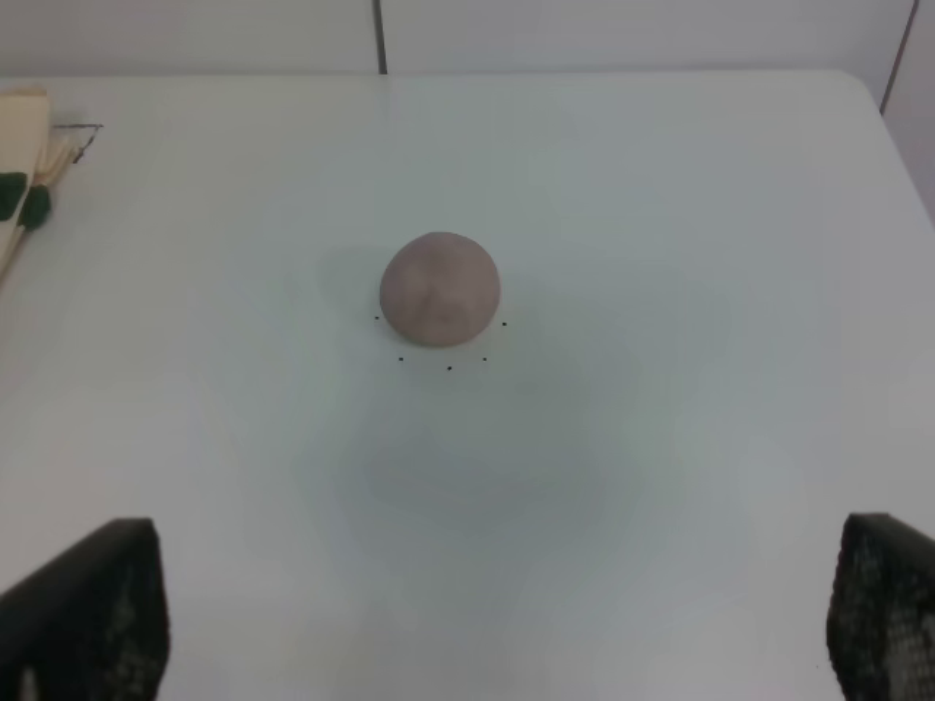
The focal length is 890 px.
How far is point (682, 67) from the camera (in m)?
0.718
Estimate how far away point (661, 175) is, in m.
0.614
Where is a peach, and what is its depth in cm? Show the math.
Location: (440, 286)
Endpoints: (380, 289), (500, 289)
Size in the image = 500 - 380 = 120 px
True size ~ 6.6 cm
Distance = focal length * true size / size in the image = 890 * 6.6 / 120 = 49.0 cm
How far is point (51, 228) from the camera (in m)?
0.575
